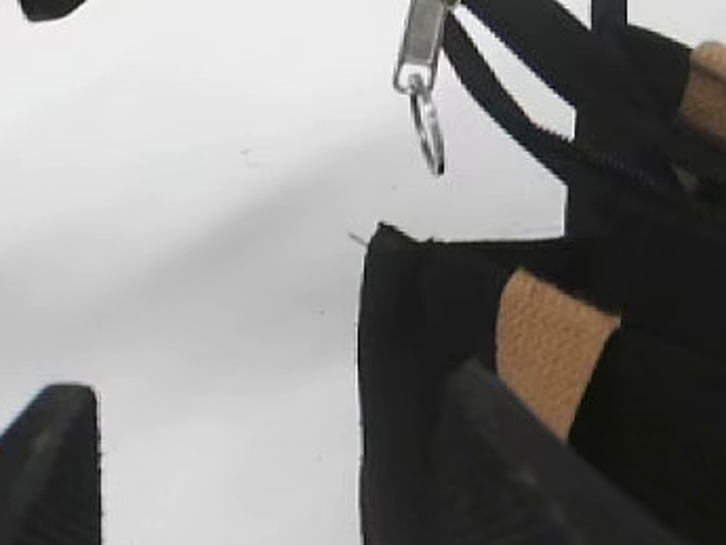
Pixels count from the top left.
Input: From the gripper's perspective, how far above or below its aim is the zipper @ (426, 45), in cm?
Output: 1.7 cm up
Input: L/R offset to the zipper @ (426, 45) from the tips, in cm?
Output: 4.0 cm to the right
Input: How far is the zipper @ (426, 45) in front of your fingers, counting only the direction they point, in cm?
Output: 13.9 cm
